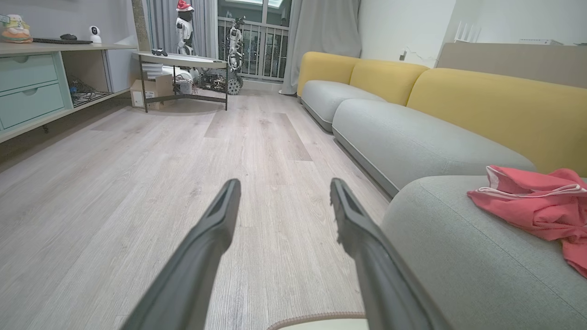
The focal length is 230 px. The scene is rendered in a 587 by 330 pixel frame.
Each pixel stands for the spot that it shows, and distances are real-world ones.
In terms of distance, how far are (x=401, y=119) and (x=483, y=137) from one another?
41.6cm

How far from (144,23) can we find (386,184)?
261.2 centimetres

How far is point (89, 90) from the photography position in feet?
5.046

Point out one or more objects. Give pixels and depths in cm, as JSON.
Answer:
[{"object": "small table", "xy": [182, 63], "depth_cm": 176.9}, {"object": "clothing", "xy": [538, 207], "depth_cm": 40.4}]

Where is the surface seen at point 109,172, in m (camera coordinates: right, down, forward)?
(-0.875, 0.036, 1.048)

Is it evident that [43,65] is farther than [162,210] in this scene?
Yes

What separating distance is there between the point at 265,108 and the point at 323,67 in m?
0.887

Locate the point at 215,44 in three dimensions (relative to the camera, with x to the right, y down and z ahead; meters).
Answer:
(-1.100, -1.710, 3.117)

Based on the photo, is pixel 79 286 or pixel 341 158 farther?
pixel 341 158

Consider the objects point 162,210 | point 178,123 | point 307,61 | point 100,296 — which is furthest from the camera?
point 307,61

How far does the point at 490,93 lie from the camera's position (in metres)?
1.171

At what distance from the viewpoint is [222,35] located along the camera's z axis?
3.211m

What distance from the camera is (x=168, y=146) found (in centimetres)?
135.8

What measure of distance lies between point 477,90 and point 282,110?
169.9cm

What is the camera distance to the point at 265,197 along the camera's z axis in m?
1.029

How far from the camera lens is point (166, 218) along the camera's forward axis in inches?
32.81

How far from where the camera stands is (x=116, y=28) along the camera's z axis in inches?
81.66

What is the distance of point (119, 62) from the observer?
1.639 m
